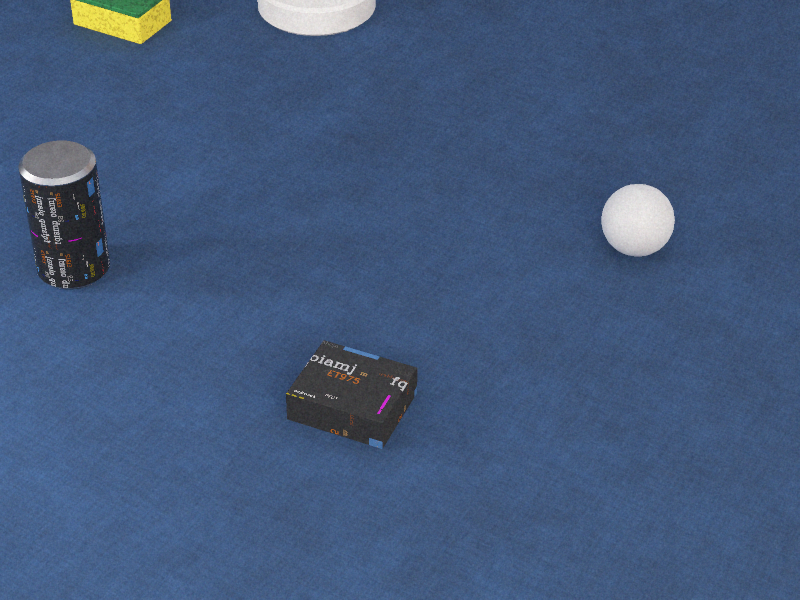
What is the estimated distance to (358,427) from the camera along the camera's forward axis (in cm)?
126.4

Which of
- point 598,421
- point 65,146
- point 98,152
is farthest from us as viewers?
point 98,152

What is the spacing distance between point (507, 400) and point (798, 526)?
0.841ft

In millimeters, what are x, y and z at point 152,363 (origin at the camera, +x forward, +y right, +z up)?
(1345, -211, -54)

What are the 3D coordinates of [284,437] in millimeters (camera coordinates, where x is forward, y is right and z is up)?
(1278, -94, -111)

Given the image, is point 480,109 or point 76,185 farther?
point 480,109

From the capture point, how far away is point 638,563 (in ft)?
3.869

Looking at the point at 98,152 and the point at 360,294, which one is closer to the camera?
the point at 360,294

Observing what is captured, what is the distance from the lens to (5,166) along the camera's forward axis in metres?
1.567

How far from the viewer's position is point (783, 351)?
1364 mm

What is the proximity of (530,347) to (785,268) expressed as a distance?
0.267m

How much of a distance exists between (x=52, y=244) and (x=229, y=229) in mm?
180

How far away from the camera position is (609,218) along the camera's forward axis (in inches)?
56.47

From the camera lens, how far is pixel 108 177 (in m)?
1.554

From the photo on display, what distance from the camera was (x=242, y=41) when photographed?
1756 millimetres

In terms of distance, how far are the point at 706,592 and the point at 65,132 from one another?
0.824 m

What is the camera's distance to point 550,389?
132.5cm
